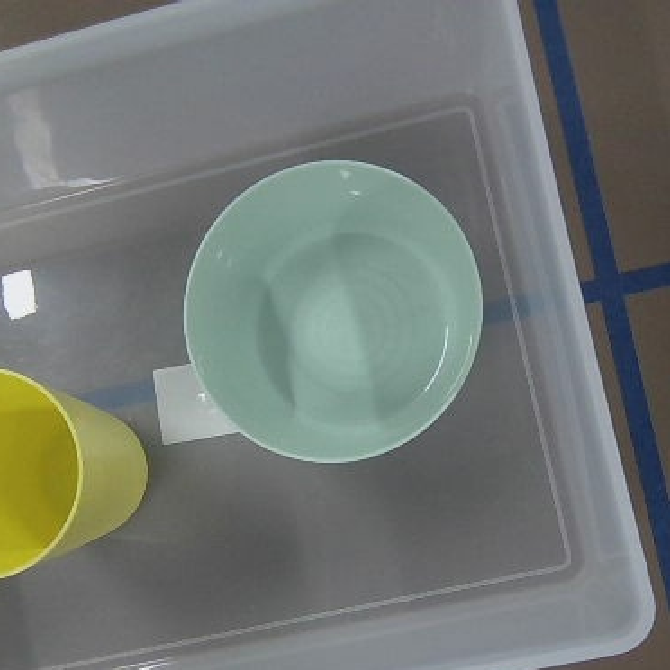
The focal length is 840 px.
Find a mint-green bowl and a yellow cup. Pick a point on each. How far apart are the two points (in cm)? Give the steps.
Mint-green bowl: at (334, 292), depth ≈ 37.6 cm
Yellow cup: at (9, 472), depth ≈ 35.8 cm
Gap across the image ≈ 15.8 cm
Depth gap = 37.6 - 35.8 = 1.8 cm
Total distance = √(gap across the image² + depth gap²) = √(15.8² + 1.8²) = 15.9 cm
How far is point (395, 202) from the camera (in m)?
0.34
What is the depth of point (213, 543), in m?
0.38
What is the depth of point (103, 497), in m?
0.33
